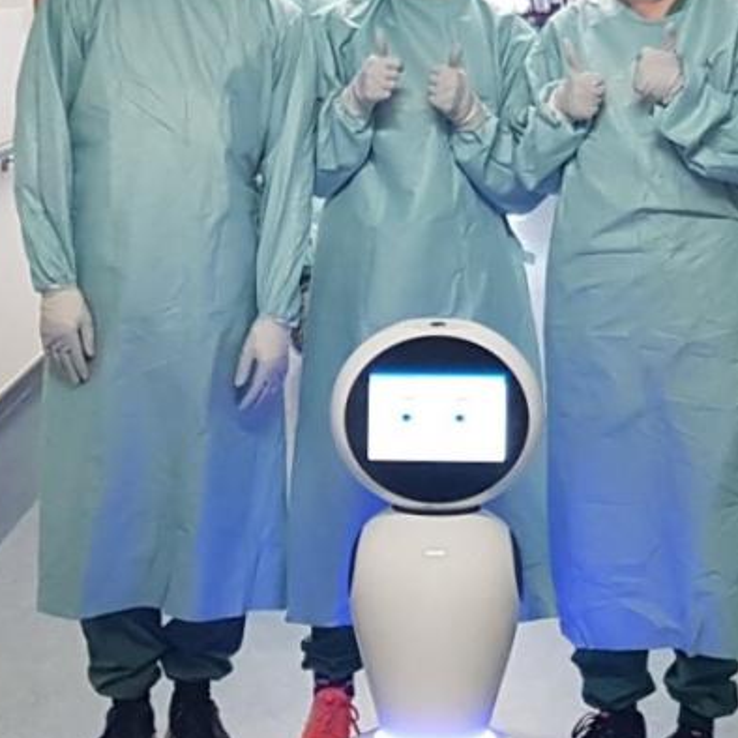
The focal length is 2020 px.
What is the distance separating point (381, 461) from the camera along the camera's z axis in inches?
111

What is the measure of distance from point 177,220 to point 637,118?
684 millimetres

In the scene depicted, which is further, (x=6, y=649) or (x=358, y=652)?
(x=6, y=649)

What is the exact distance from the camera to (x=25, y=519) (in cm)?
475

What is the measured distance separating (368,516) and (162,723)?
0.62 meters

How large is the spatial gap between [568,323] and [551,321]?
0.04 m

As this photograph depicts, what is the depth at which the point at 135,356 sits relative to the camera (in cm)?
296

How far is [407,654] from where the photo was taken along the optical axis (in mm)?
2816

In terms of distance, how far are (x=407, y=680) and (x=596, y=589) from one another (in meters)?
0.33

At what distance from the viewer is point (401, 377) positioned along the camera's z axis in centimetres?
281

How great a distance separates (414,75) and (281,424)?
1.84 ft

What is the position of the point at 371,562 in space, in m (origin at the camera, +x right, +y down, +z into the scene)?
(0.00, 0.27, 2.82)

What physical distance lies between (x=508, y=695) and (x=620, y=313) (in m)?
0.94

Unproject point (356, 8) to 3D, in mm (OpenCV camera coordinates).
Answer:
(-19, -554, 3082)

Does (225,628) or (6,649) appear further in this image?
(6,649)

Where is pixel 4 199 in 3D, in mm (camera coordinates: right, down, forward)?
(-1064, -496, 5905)

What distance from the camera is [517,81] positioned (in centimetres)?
304

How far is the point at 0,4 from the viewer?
572 centimetres

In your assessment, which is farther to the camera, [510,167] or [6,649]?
[6,649]

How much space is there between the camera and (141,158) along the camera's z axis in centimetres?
293

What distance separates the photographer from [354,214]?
301cm
